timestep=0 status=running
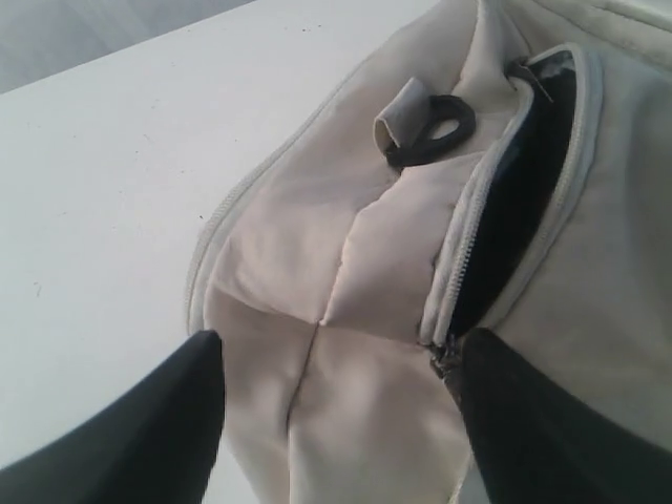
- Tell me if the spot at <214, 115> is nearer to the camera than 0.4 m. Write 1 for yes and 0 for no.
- 0
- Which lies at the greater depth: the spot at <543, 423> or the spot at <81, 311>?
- the spot at <81, 311>
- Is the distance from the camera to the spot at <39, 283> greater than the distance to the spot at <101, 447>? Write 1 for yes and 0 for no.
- 1
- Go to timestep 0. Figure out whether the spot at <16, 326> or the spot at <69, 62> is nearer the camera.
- the spot at <16, 326>
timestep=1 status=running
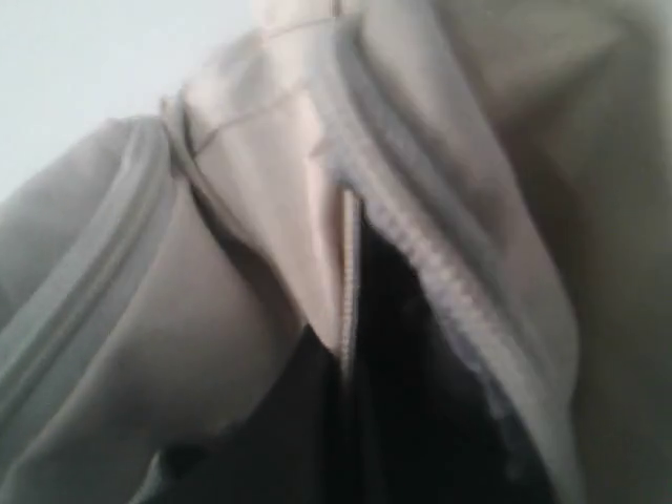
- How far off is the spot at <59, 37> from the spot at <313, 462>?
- 0.283 m
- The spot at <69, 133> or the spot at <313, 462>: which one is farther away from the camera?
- the spot at <69, 133>
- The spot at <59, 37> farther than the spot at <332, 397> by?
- 0.182 m
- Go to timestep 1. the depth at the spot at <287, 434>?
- 0.075 m
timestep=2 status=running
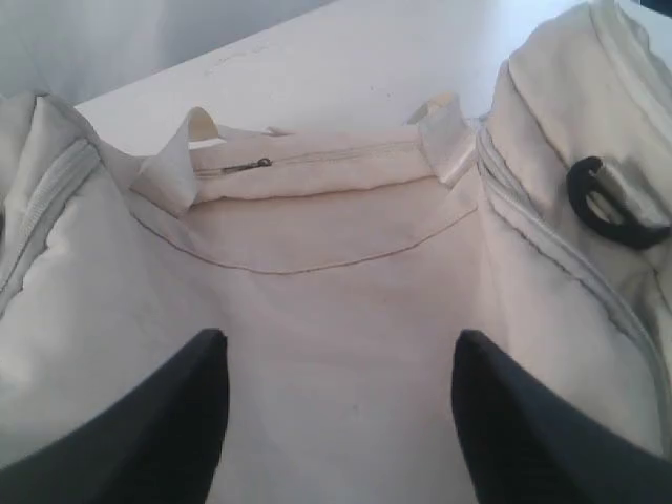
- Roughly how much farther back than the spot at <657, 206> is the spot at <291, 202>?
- 0.127 m
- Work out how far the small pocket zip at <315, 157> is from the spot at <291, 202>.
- 0.045 m
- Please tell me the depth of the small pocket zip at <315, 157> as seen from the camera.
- 0.400 m
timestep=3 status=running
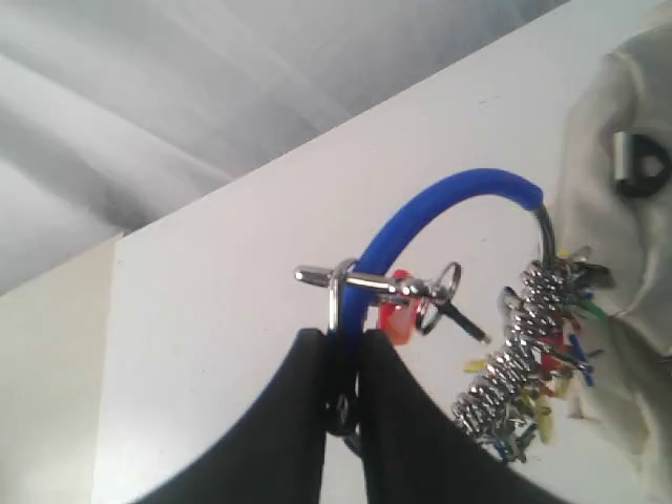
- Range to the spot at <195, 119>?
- 0.791 m
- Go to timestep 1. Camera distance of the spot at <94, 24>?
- 0.273 m
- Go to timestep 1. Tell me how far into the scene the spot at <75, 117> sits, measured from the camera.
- 0.250 m
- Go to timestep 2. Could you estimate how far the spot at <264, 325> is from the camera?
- 0.301 m
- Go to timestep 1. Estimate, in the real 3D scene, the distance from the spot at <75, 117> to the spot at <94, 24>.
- 0.059 m
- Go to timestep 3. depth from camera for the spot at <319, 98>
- 0.761 m
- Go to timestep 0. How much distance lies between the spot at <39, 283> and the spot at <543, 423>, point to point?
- 0.472 m
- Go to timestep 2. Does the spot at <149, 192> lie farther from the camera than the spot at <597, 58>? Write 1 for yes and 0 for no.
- 1
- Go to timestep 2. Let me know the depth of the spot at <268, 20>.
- 0.686 m
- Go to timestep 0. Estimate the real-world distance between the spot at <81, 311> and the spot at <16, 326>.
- 0.060 m
